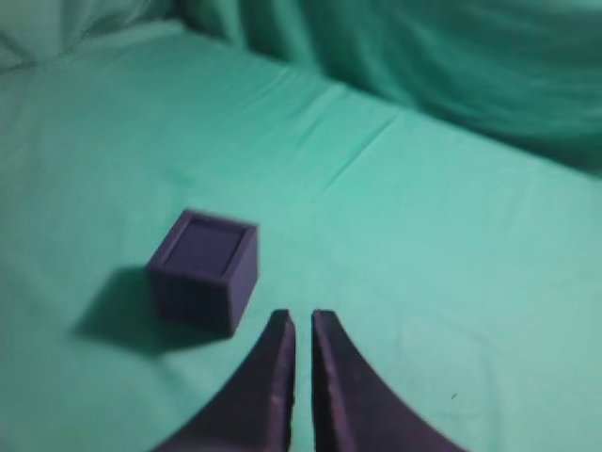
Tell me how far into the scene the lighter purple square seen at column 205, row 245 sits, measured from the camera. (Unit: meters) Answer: 0.436m
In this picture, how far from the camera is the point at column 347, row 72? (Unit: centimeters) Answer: 85.8cm
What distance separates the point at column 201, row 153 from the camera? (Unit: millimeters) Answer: 680mm
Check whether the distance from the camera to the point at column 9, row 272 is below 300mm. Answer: no
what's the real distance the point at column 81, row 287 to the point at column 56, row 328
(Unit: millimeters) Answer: 50mm
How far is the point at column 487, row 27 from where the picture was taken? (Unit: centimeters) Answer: 68.0cm
